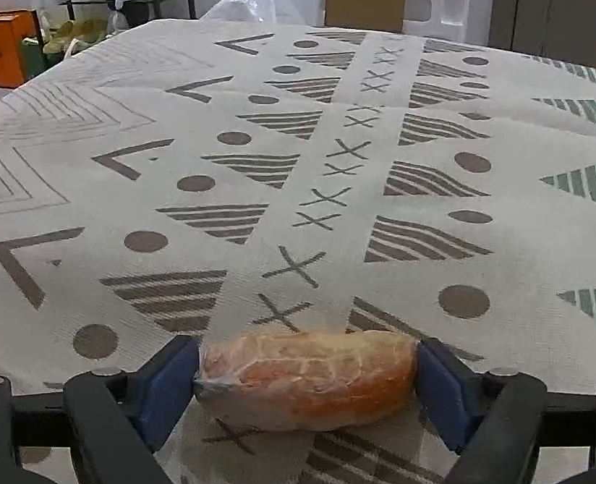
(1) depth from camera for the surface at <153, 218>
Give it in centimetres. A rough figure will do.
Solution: approximately 23 centimetres
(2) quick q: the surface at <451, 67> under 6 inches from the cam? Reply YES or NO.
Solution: NO
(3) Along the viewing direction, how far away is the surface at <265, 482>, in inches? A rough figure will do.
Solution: approximately 6 inches
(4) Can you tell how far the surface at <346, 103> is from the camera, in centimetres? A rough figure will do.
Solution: approximately 31 centimetres
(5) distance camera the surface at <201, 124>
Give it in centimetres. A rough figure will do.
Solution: approximately 29 centimetres
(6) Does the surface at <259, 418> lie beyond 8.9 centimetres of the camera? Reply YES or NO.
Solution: YES
